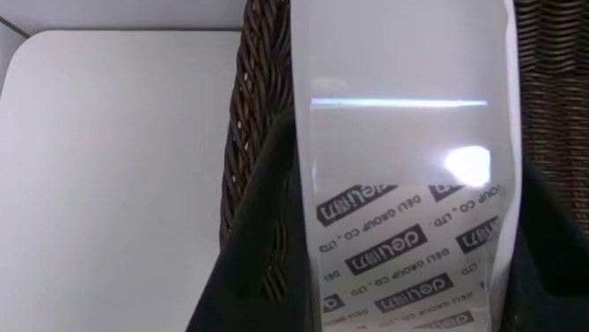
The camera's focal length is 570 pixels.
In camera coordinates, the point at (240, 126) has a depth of 25.5 cm.
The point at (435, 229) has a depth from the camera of 12.3 cm.
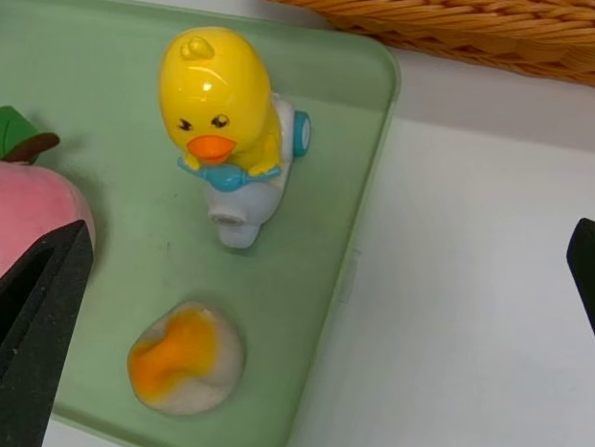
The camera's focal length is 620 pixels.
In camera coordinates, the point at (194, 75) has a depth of 26.9 cm.
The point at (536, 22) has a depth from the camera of 28.5 cm.
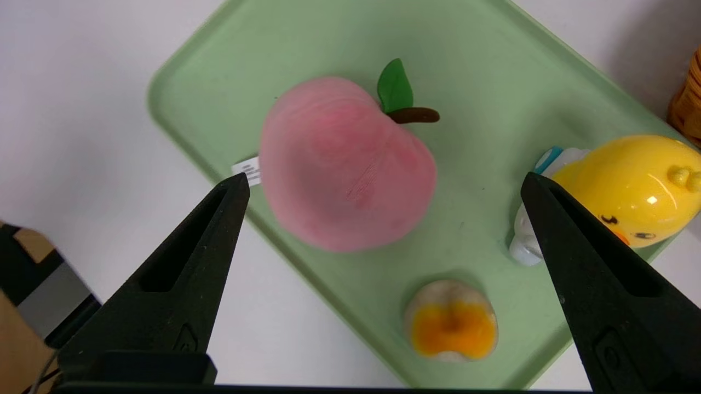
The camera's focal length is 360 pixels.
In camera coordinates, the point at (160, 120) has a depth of 30.5 cm.
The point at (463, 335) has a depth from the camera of 22.0 cm.
